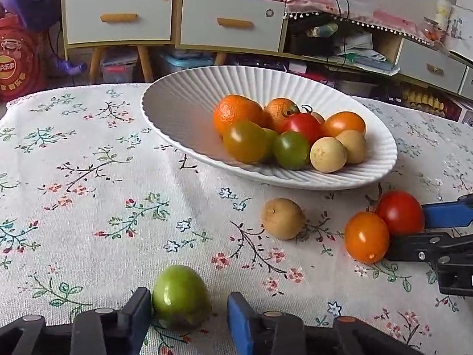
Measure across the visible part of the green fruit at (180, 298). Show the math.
True span ≈ 3.1 cm
Edges: (169, 265), (190, 329)
Span in pixels = √((190 - 169)² + (329 - 265)²) = 67 px
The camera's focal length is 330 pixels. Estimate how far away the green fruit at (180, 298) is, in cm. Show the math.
Distance = focal length × true span / span in pixels = 330 × 3.1 / 67 = 15.3 cm
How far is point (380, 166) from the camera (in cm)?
20.0
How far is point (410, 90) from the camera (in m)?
1.189
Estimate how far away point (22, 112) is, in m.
0.317
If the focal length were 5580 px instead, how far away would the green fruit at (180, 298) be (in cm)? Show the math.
Distance = focal length × true span / span in pixels = 5580 × 3.1 / 67 = 258.2 cm
